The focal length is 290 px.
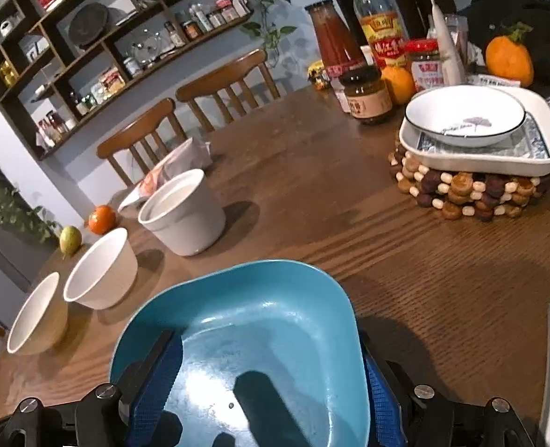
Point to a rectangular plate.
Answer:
[546, 158]

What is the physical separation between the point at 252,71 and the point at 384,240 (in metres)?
1.34

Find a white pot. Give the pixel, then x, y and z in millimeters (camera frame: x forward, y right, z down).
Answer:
[184,215], at (259, -84, -9)

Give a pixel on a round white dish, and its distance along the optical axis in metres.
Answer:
[466, 121], 0.208 metres

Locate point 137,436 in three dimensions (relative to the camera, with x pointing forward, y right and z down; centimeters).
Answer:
(5.7, -3.9, 5.9)

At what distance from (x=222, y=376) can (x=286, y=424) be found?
0.136 feet

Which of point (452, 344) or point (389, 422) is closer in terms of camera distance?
point (389, 422)

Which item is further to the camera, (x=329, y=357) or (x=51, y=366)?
(x=51, y=366)

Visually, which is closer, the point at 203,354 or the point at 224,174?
the point at 203,354

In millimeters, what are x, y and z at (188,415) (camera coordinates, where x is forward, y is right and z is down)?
(117, -44, 96)

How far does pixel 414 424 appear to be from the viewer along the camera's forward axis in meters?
0.06

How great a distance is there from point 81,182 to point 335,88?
5.013ft

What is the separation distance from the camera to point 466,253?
161mm

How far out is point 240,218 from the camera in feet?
1.02

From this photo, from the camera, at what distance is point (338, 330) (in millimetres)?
116

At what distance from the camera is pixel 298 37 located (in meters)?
1.25

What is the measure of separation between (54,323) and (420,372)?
0.39 meters

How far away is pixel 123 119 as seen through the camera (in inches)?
49.70

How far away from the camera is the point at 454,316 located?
0.14 m

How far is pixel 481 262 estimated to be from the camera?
15.0cm
